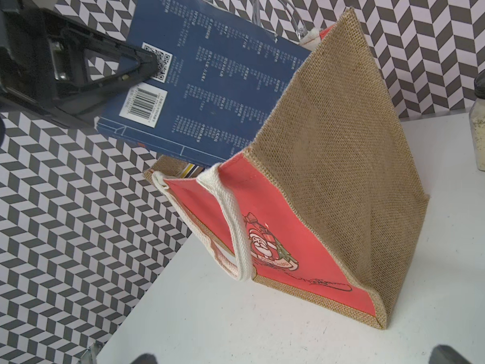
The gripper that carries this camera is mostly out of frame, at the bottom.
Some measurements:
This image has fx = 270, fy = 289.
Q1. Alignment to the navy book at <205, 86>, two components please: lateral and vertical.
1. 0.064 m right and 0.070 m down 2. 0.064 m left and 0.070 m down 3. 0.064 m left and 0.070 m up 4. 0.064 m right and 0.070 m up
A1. 3.

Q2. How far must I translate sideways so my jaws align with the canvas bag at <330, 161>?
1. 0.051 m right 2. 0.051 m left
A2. 1.

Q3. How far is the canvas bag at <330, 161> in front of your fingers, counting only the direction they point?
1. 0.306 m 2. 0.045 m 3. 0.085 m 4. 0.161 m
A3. 4.

